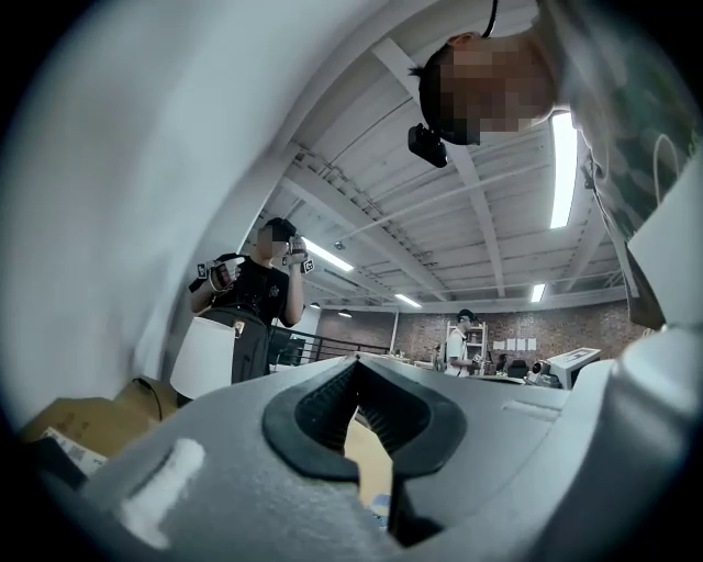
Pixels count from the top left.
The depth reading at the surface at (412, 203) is 2.11 meters.
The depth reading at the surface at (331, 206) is 2.04 meters.
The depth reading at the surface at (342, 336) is 5.05 meters.
